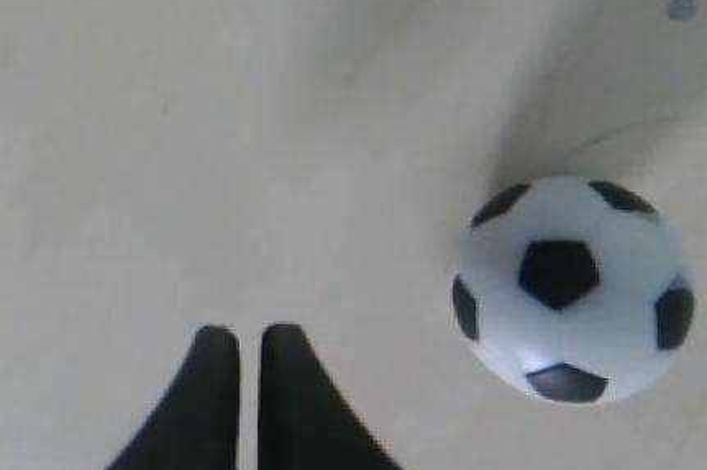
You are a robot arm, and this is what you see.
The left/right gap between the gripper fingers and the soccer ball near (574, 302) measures 4.4 centimeters right.
